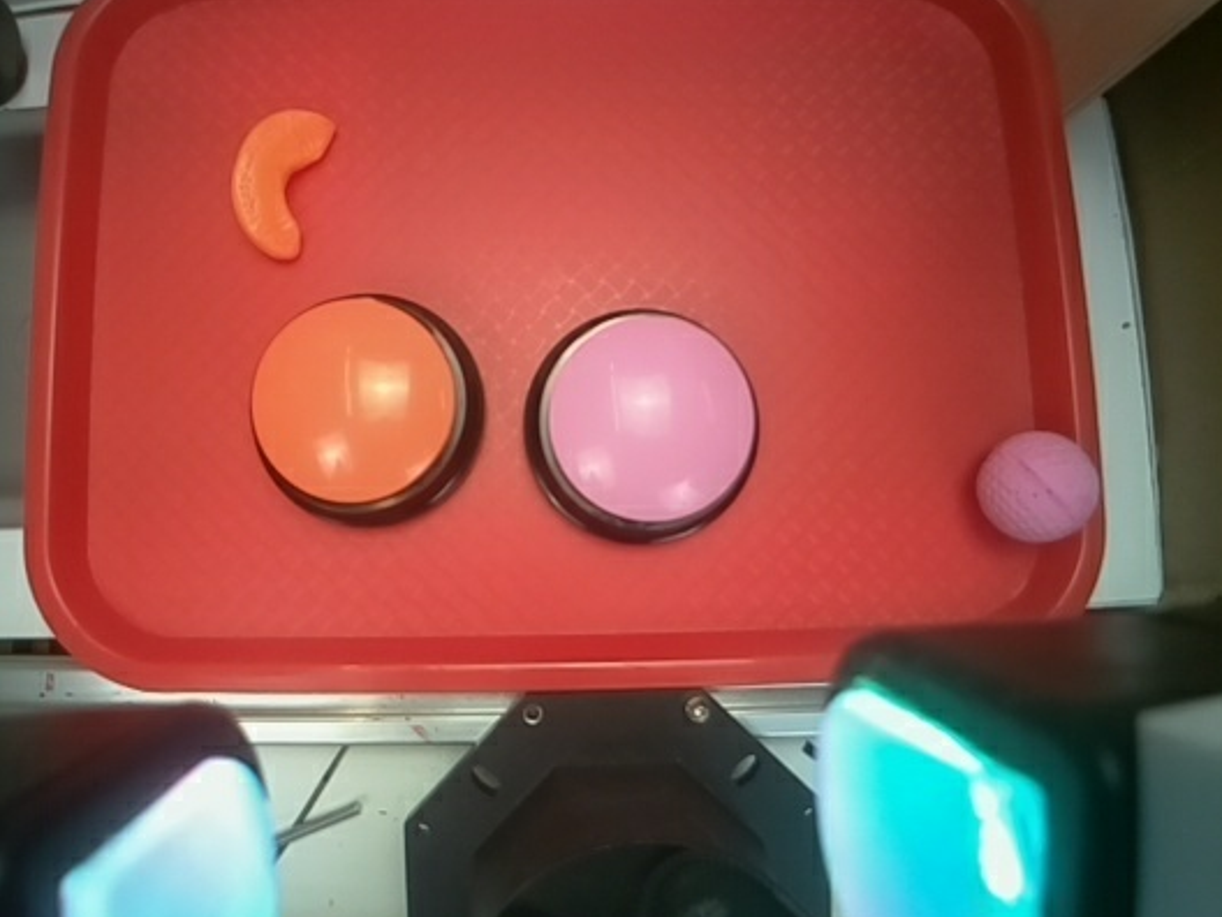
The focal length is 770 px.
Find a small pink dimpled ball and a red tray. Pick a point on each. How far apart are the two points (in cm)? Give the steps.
Small pink dimpled ball: at (1035, 485), depth ~ 26.4 cm
Red tray: at (591, 54), depth ~ 31.6 cm
Offset across the image ~ 23.9 cm
Depth offset = 31.6 - 26.4 = 5.2 cm
Straight-line distance = sqrt(offset across the image**2 + depth offset**2) = sqrt(23.9**2 + 5.2**2) = 24.5 cm
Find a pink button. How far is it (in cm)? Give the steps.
Position in the image: (644, 420)
Edge pixels: (643, 311), (643, 543)
Span in pixels = 543 - 311 = 232 px
Real span ~ 8.5 cm
Depth = focal length * real span / span in pixels = 770 * 8.5 / 232 = 28.2 cm
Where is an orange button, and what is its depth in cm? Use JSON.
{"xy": [362, 406], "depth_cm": 26.6}
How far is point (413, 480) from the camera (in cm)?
27.0
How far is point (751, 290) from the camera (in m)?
0.308
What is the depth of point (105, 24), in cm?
30.7
